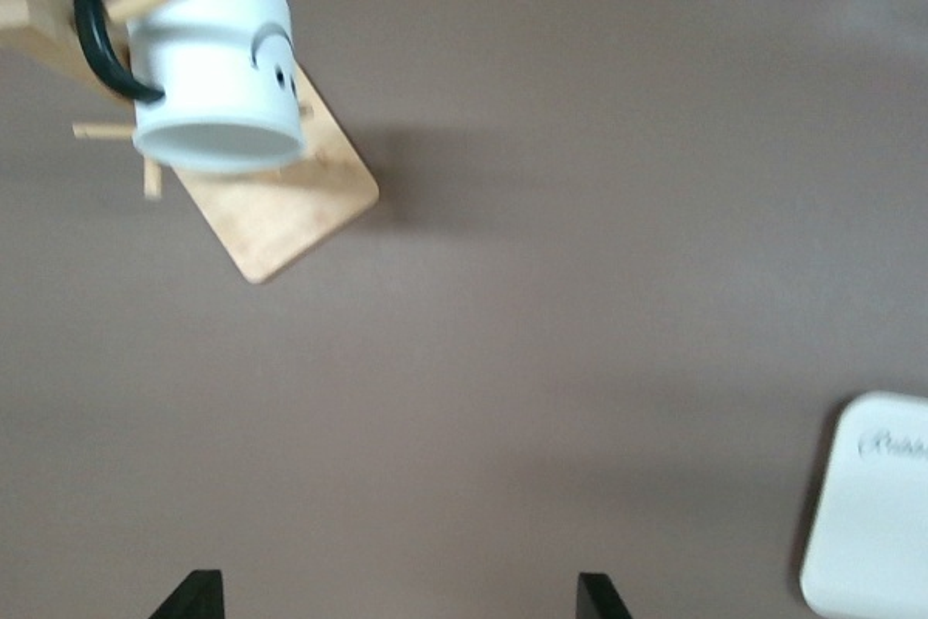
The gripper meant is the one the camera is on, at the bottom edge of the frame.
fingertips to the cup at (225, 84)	11 inches
